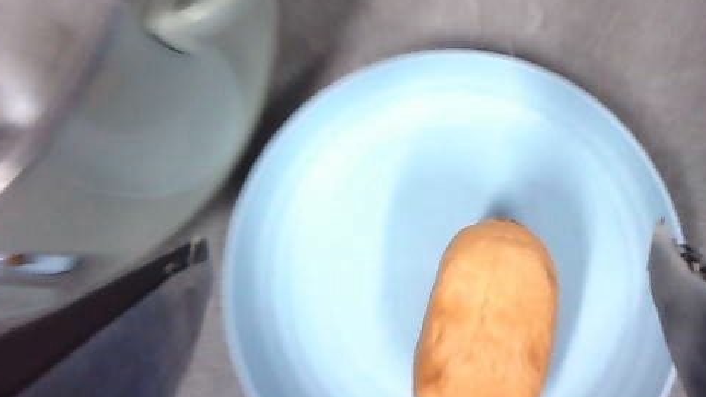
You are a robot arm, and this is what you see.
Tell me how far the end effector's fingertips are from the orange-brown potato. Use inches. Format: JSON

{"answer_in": 4.9}

